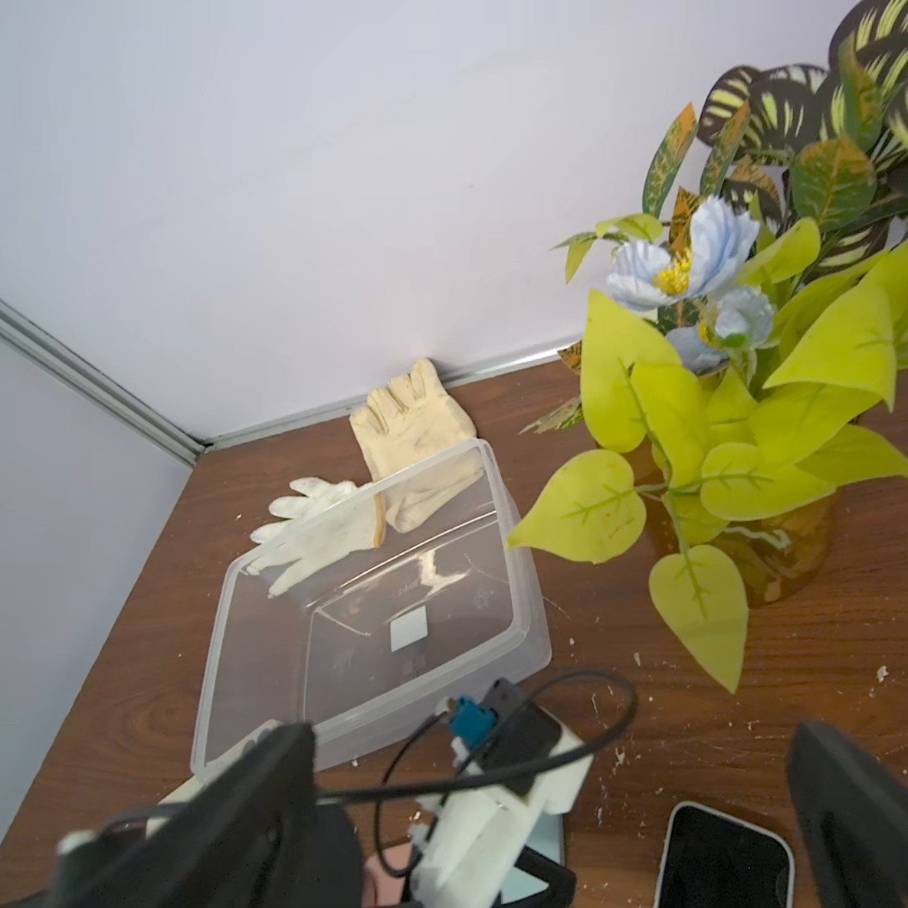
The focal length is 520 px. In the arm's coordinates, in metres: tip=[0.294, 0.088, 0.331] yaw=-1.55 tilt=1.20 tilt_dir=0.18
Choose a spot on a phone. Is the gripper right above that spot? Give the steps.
Phone: pixel (722, 869)
Going straight down, the gripper lands at: (714, 880)
Offset right in the picture ≈ 0.005 m
Offset up in the picture ≈ 0.005 m
Picture right, in the arm's axes = (cos(yaw), sin(yaw)) = (cos(-1.55), sin(-1.55)) = (0.021, -1.000)
Picture up, in the arm's axes = (-sin(yaw), cos(yaw)) = (1.000, 0.021)
Move = offset right · picture right + offset up · picture up = 0.005 · (0.021, -1.000) + 0.005 · (1.000, 0.021) = (0.005, -0.005) m
Target = tip + move = (0.294, 0.088) + (0.005, -0.005) = (0.299, 0.083) m
Length of the move = √(0.005² + (-0.005)²) = 0.007 m
Lined up (within 0.02 m)? 0.007 < 0.02, so yes
